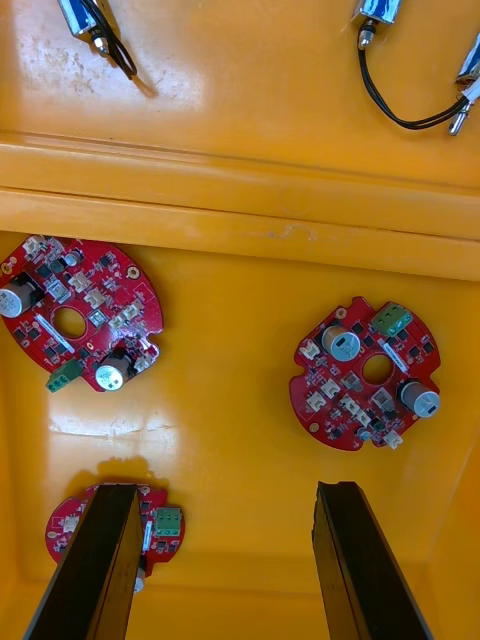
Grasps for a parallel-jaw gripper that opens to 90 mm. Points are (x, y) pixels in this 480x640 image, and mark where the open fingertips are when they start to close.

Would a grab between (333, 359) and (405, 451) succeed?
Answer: No

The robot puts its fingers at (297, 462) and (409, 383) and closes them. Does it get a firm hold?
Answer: No

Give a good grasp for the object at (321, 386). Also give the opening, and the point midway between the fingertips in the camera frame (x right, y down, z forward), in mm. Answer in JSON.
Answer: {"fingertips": [[269, 373], [413, 300]], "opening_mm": 89, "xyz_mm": [61, 15, 221]}

